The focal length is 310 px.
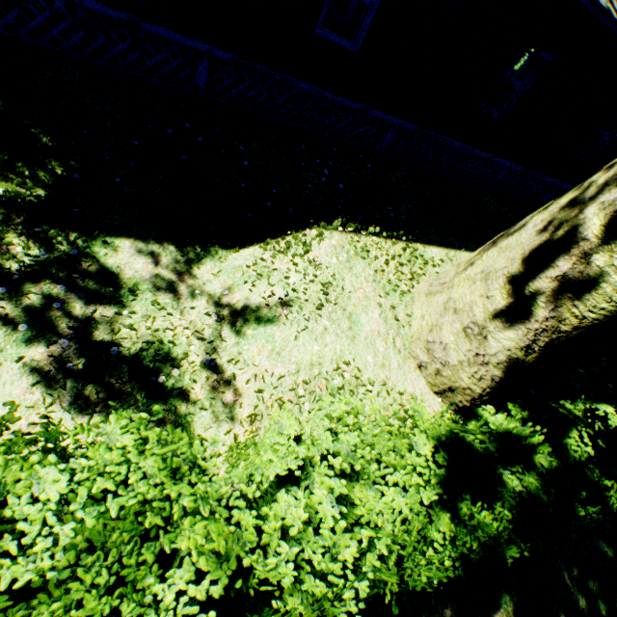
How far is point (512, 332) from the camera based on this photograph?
3930mm

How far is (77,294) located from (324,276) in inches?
129

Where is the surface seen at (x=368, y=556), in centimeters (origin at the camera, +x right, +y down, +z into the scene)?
(38, 156, 194)

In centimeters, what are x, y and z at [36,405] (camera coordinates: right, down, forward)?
(-269, 96, 305)

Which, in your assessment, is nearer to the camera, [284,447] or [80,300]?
[284,447]

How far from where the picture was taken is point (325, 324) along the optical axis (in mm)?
4422

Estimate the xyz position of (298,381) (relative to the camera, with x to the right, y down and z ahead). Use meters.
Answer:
(-0.13, 0.92, 3.89)

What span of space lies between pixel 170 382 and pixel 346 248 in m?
3.55

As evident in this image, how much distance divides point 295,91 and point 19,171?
5693mm

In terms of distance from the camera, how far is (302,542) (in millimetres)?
1931

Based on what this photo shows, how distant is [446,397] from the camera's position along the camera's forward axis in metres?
4.47

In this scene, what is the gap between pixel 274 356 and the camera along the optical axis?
4.05 m

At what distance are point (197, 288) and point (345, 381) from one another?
245 cm

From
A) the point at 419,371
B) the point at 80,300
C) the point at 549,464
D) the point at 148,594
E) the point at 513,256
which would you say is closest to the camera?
the point at 148,594

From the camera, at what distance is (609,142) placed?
34.6ft

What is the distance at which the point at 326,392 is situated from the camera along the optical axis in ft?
12.7

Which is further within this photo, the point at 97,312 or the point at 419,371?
the point at 419,371

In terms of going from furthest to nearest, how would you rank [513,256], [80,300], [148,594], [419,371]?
[419,371] → [513,256] → [80,300] → [148,594]

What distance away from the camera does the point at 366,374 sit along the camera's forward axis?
4.26 m

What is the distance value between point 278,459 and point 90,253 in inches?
147

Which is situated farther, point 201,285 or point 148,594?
point 201,285

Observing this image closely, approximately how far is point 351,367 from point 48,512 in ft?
10.8

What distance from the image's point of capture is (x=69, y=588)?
1.46m
